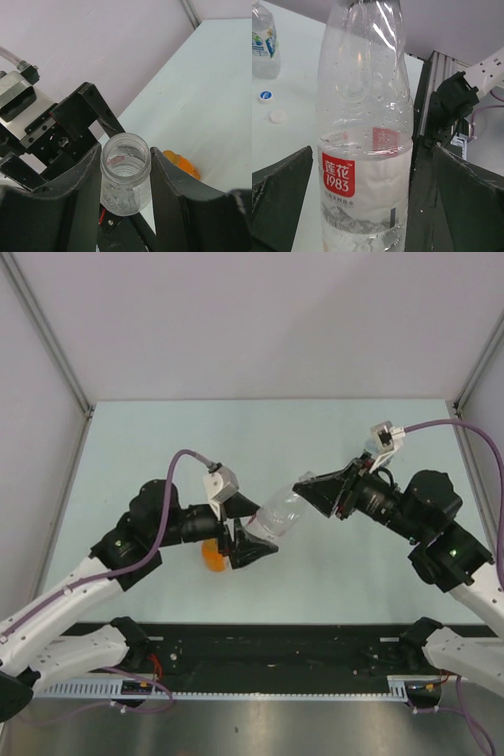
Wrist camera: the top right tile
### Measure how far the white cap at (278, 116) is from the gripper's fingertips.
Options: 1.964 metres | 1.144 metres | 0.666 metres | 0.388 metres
0.388 metres

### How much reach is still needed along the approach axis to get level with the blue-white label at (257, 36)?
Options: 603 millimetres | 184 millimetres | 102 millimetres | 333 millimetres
333 millimetres

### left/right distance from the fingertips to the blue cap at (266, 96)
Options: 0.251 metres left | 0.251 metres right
0.251 metres left

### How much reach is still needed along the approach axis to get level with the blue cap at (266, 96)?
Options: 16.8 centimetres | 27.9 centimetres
27.9 centimetres

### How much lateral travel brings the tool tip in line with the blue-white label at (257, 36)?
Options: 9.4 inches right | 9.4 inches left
9.4 inches left

